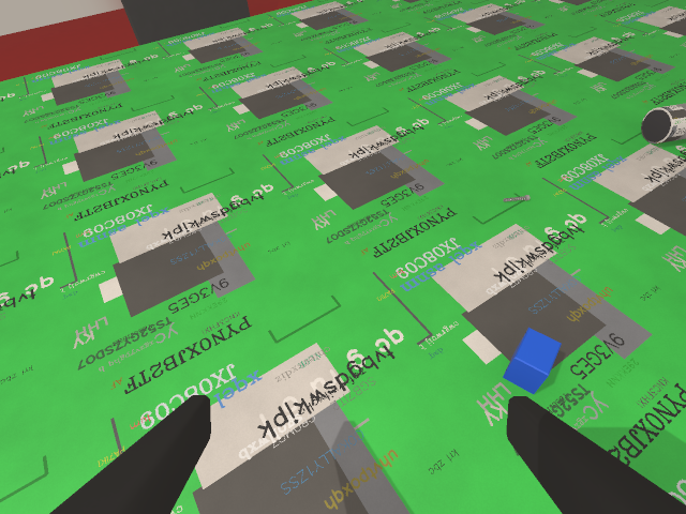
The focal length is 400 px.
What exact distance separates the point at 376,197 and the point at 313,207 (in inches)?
2.23

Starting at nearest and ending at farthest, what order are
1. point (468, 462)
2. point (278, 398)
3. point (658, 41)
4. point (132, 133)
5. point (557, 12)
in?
1. point (468, 462)
2. point (278, 398)
3. point (132, 133)
4. point (658, 41)
5. point (557, 12)

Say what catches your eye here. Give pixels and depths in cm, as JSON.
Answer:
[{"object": "bolt", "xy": [518, 198], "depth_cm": 33.6}, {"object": "battery", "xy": [665, 124], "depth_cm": 36.5}, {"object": "block", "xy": [532, 361], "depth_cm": 21.5}]

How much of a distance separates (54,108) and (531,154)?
1.822 ft

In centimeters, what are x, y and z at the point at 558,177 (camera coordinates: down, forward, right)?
(-7.2, 35.7, 19.5)

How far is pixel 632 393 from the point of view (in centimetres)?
22.7

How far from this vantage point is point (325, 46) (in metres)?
0.576

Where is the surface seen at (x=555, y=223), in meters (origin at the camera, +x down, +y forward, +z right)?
(-0.027, 0.320, 0.172)

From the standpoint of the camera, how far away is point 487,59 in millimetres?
523

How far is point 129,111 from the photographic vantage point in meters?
0.475

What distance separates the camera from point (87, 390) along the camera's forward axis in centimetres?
24.4

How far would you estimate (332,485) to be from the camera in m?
0.204

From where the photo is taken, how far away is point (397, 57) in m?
0.541

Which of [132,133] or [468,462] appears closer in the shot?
[468,462]

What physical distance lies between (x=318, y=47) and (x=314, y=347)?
0.483 metres

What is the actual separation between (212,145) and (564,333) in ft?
1.199

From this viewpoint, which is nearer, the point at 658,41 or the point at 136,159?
the point at 136,159

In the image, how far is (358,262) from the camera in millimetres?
302
